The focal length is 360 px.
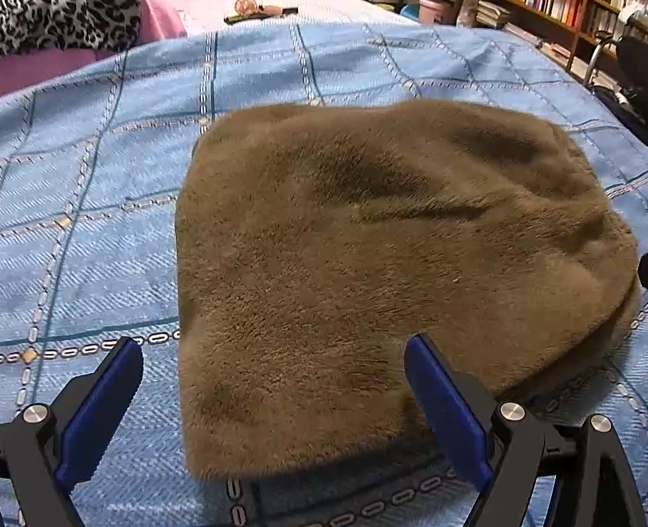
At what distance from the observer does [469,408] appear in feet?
0.259

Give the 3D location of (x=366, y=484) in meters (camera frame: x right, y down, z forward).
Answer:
(0.026, 0.113, 0.157)

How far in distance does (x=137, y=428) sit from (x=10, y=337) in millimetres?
124

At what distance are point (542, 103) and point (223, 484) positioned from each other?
61.3 centimetres

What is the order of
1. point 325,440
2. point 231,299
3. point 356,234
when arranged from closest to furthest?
1. point 325,440
2. point 231,299
3. point 356,234

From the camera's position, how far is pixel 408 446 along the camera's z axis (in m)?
0.169

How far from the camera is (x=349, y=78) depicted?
0.420 metres

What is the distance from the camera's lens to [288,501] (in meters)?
0.148

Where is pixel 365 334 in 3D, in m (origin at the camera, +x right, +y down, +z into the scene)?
(0.017, 0.028, 0.139)

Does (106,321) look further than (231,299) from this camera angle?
Yes

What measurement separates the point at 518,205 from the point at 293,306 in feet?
0.474

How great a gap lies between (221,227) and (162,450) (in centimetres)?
12.3

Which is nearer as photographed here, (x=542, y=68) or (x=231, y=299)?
(x=231, y=299)

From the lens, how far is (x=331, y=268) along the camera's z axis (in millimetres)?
152

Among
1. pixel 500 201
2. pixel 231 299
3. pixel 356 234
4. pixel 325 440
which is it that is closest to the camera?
pixel 325 440

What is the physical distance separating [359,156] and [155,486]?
8.00 inches

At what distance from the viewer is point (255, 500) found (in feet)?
0.480

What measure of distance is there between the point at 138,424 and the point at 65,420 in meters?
0.121

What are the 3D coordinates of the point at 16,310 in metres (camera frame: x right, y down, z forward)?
(-0.222, 0.039, 0.187)

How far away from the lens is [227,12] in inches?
50.97

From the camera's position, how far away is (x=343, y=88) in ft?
1.330

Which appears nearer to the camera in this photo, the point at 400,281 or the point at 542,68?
the point at 400,281

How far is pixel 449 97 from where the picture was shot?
0.416m
